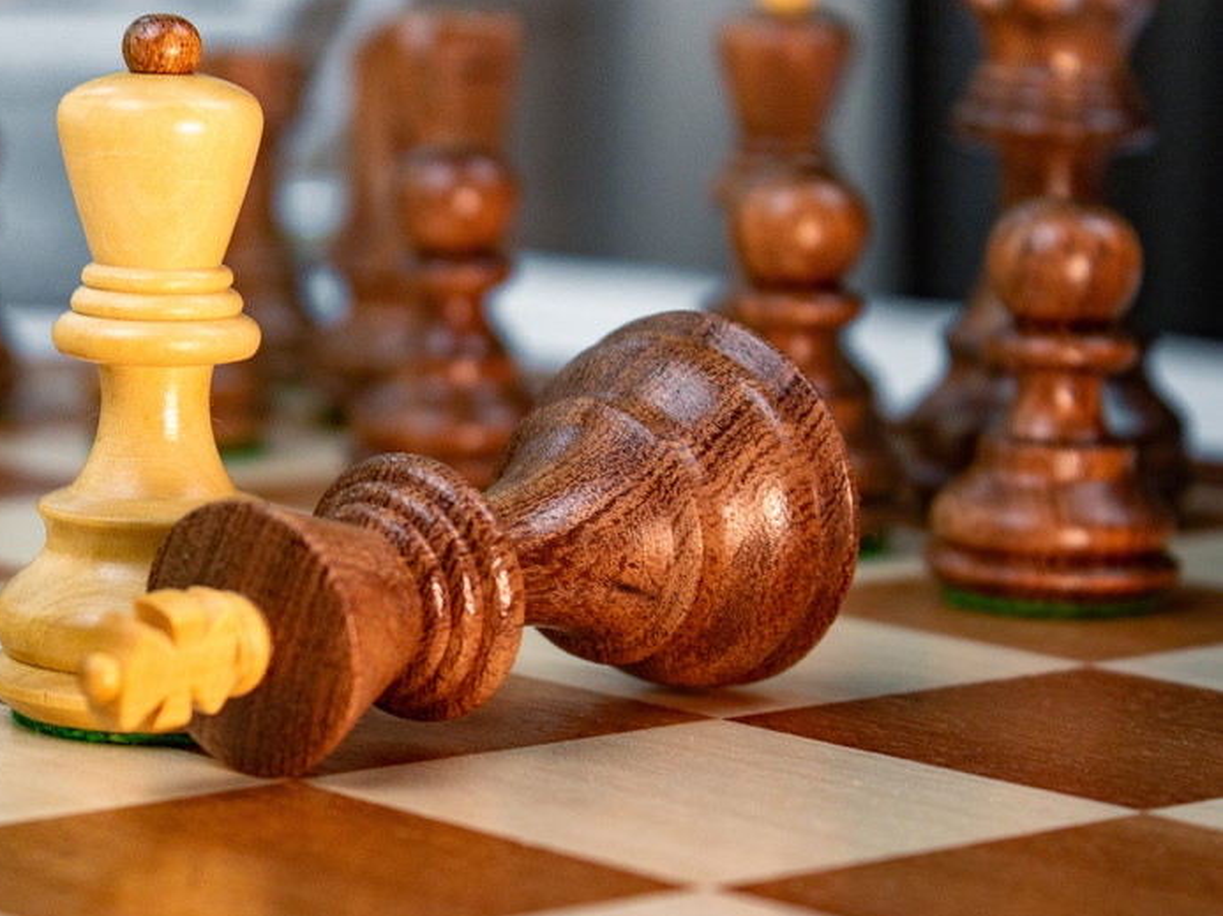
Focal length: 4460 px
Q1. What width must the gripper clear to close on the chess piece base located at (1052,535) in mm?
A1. 28 millimeters

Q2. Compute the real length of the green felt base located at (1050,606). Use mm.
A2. 25 millimeters

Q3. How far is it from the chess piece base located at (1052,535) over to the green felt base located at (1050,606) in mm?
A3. 9 millimeters

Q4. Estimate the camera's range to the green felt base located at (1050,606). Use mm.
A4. 522 millimeters

